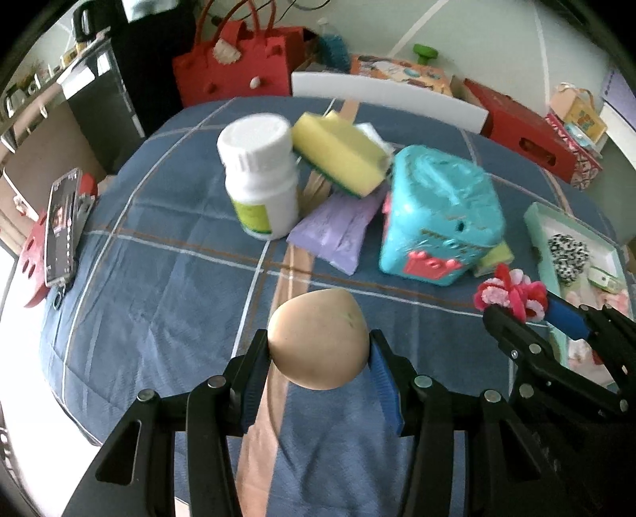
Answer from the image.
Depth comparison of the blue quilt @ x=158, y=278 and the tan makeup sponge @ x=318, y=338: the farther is the blue quilt.
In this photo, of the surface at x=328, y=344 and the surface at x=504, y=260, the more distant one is the surface at x=504, y=260.
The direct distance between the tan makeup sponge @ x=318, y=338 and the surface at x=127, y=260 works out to 229 mm.
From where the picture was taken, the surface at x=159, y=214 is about 229 mm away.
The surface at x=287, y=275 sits 198 mm from the camera.
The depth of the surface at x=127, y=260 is 203 mm.
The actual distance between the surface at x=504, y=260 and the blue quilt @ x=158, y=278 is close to 324 mm.
